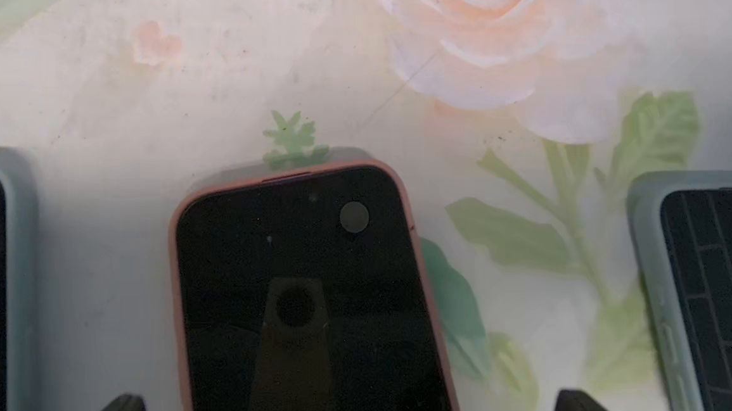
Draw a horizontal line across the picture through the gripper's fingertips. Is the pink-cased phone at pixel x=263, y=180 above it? yes
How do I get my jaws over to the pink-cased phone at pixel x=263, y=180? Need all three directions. left by 2.8cm / up by 2.0cm / forward by 5.7cm
